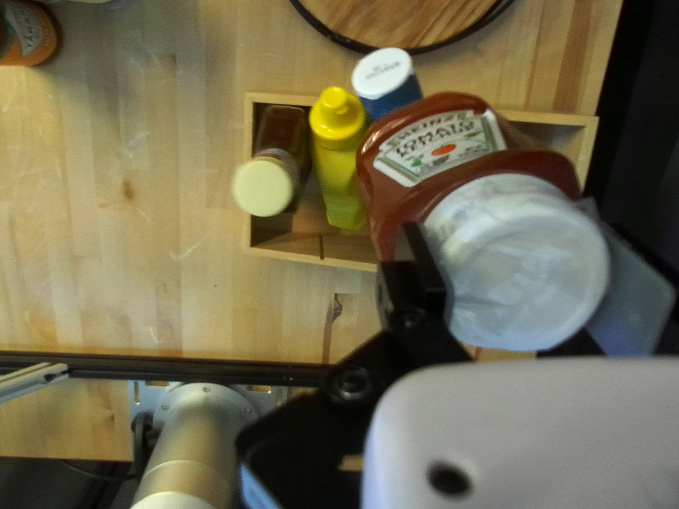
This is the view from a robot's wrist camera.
Compare the depth of the spot at (130, 281) and the ketchup bottle at (397, 180); which is closer to the camera?
1: the spot at (130, 281) 2: the ketchup bottle at (397, 180)
Answer: 2
Please report the distance between the lens and the spot at (574, 300).
1: 5.9 inches 2: 11.8 inches
Answer: 1
Which has the larger distance to the camera, the spot at (75, 320) or the spot at (430, 228)?
1: the spot at (75, 320) 2: the spot at (430, 228)
Answer: 1
What is the distance between the spot at (75, 320) and the ketchup bottle at (397, 180), measured point to point?
1: 4.8 inches 2: 38.7 inches 3: 19.3 inches 4: 9.7 inches
Answer: 3
